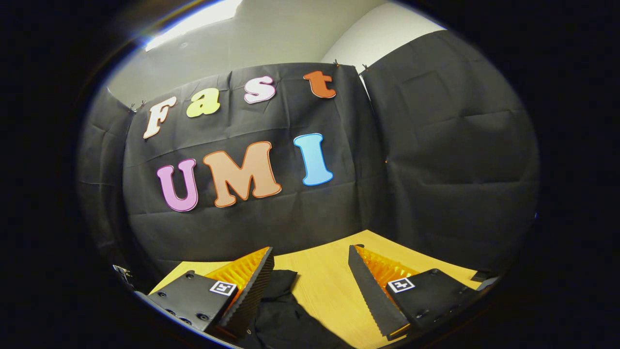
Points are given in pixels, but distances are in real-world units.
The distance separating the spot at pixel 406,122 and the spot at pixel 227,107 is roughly 1043 millimeters.
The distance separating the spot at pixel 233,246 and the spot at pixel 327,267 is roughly 483 millimeters.
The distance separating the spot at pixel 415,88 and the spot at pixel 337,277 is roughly 1133 millimeters.
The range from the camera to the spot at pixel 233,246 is 714 millimeters.
